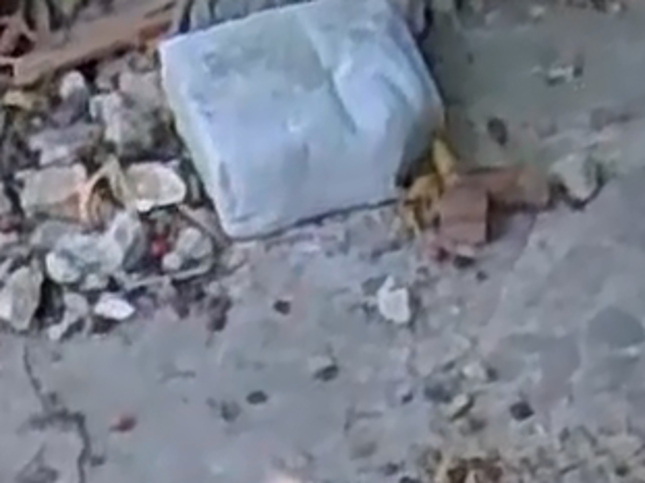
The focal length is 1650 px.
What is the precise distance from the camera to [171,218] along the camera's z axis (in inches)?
59.50

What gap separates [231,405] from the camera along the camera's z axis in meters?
1.35

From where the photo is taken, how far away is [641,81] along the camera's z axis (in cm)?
165.4

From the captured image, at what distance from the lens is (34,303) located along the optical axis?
4.709 ft

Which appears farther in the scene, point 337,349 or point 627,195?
point 627,195

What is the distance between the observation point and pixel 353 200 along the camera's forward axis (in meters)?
1.52

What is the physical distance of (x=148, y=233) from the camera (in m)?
1.49

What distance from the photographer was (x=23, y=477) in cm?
129.3

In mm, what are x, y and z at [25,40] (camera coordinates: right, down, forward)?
(-304, -206, 1687)

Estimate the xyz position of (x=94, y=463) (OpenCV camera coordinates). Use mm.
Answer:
(-183, 178, 1307)

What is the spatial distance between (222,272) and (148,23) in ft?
1.12

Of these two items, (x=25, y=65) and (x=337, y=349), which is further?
(x=25, y=65)

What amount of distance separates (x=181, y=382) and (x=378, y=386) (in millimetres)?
166

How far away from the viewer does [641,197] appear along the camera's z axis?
5.011ft

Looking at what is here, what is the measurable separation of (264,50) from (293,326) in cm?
28.7

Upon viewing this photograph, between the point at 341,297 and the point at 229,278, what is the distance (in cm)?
10.5

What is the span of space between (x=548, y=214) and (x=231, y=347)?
0.33 metres

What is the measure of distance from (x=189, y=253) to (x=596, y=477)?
0.43 metres

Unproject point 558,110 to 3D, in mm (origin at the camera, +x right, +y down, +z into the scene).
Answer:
(228, -126, 1612)

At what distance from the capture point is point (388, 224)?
1.50 m
